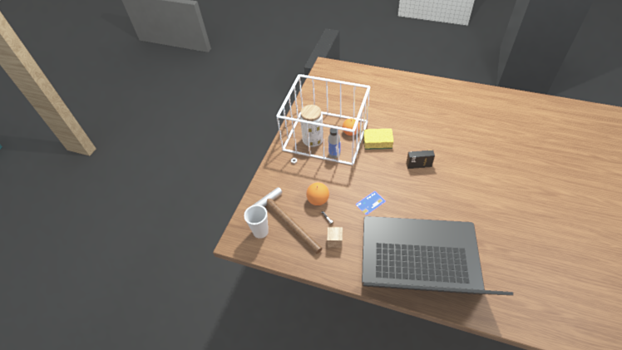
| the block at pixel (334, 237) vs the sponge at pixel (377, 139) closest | block |
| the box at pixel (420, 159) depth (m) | 1.40 |
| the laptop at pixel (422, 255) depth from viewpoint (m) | 1.22 |
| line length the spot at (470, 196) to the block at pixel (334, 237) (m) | 0.48 |
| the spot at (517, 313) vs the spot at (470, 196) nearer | spot at (517, 313) |
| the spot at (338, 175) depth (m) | 1.44 |
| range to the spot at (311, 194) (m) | 1.32 |
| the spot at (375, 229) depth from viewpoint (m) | 1.28 |
